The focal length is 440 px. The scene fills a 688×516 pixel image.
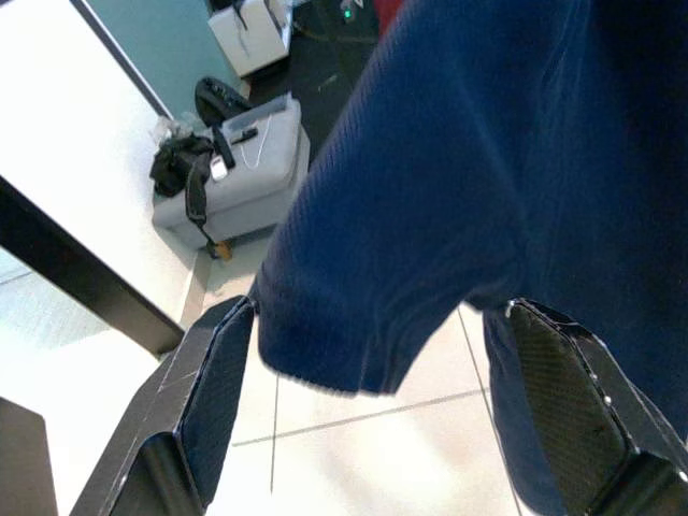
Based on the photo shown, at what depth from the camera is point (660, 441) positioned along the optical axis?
6.6 cm

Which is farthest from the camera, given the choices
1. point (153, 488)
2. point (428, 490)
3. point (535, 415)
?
point (428, 490)

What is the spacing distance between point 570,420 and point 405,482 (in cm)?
97.4

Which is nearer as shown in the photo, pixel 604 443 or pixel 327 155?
pixel 604 443

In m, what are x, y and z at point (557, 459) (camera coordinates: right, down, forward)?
(0.042, 0.040, 0.087)

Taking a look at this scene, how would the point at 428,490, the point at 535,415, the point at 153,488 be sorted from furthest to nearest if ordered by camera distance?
the point at 428,490 > the point at 535,415 > the point at 153,488

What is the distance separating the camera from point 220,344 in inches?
3.40

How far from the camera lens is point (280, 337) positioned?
0.11m

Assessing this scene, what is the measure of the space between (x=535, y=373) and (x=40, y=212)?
47.74 inches

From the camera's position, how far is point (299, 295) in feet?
0.35

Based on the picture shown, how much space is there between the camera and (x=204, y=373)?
79 mm

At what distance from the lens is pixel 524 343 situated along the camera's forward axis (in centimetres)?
10.4

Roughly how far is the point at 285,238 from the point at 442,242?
41 millimetres

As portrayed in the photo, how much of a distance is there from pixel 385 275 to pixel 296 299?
0.03 metres

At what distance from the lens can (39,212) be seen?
1.02 metres

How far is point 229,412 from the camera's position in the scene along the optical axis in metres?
0.09

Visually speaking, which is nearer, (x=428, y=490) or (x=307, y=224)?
(x=307, y=224)

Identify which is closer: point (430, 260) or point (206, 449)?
point (206, 449)

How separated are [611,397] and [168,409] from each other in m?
0.07

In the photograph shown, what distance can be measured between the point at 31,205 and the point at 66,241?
106mm

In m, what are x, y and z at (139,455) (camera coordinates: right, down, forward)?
(-0.031, 0.030, 0.065)

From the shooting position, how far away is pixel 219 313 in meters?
0.10

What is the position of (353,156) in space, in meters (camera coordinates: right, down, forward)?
(0.001, -0.024, 0.103)
